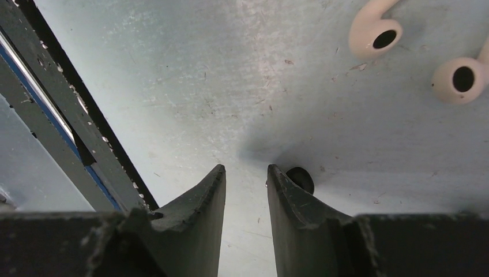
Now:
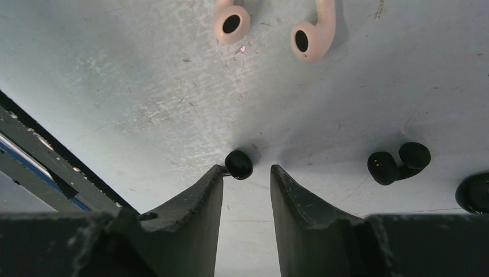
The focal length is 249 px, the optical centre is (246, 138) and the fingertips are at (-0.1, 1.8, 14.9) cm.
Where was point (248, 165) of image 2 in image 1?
[308, 185]
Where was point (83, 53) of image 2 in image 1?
[168, 24]
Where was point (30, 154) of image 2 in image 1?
[60, 111]
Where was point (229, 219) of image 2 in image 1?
[254, 231]
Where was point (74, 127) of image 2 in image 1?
[121, 97]
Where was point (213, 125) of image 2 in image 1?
[285, 136]
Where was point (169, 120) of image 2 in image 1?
[236, 118]
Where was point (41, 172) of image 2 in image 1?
[65, 132]
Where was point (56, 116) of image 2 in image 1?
[107, 80]
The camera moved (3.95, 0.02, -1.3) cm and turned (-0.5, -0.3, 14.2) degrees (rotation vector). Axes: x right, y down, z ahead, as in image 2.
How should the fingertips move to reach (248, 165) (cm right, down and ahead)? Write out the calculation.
Same point in image 1: (308, 185)
Lens distortion: small
Corrected for the turn = (308, 185) rotated by (0.5, 0.3, -14.2) degrees = (319, 166)
Parallax in x = 319 - 248 = 71 px
Pixels from centre = 319 - 246 = 73 px
Depth = (focal length * move right - pixels from centre * move ahead) / parallax = (249 * 3.95 - 73 * (-1.3)) / 71 = (983.55 - (-94.9)) / 71 = 1078.45 / 71 = 15.2 cm
Right of the camera = (x - centre x) * depth / focal length = (248 - 246) * 15.2 / 249 = 0.1 cm
Down from the camera = (y - centre y) * depth / focal length = (165 - 138) * 15.2 / 249 = 1.6 cm
From the fingertips = (right, down, depth) - fingertips = (0.1, 1.6, 15.2) - (-0.1, 1.8, 14.9) = (0.2, -0.2, 0.3) cm
Is that point where the fingertips would close? yes
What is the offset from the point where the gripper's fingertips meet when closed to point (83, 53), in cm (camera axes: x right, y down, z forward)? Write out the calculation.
Same point in image 1: (168, 24)
Lens distortion: small
Corrected for the turn = (168, 24) rotated by (0.5, 0.3, -14.2) degrees = (143, 44)
Parallax in x = 143 - 83 = 60 px
Pixels from centre = 143 - 246 = -103 px
Depth = (focal length * move right - pixels from centre * move ahead) / parallax = (249 * 3.95 - (-103) * (-1.3)) / 60 = (983.55 - 133.9) / 60 = 849.65 / 60 = 14.2 cm
Right of the camera = (x - centre x) * depth / focal length = (83 - 246) * 14.2 / 249 = -9.3 cm
Down from the camera = (y - centre y) * depth / focal length = (53 - 138) * 14.2 / 249 = -4.8 cm
From the fingertips = (right, down, depth) - fingertips = (-9.3, -4.8, 14.2) - (-0.1, 1.8, 14.9) = (-9.2, -6.6, -0.7) cm
Is that point where the fingertips would close? no
